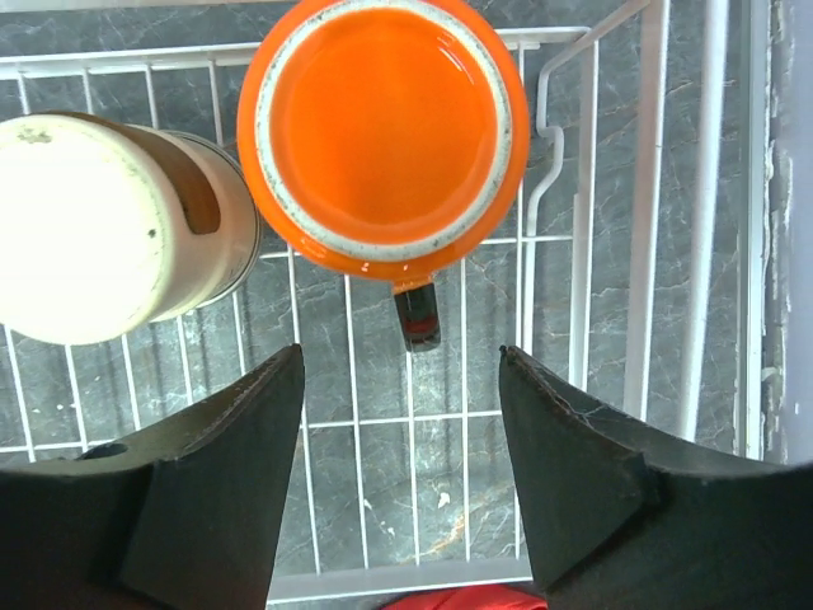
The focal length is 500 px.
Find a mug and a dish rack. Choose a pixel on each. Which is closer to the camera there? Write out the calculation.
Mug: at (385, 132), depth ≈ 13.4 cm
Dish rack: at (134, 362), depth ≈ 27.7 cm
Comparison: 13.4 < 27.7
Closer: mug
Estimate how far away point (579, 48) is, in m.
0.204
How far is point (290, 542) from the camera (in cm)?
30.4
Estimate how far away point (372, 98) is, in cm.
13.3
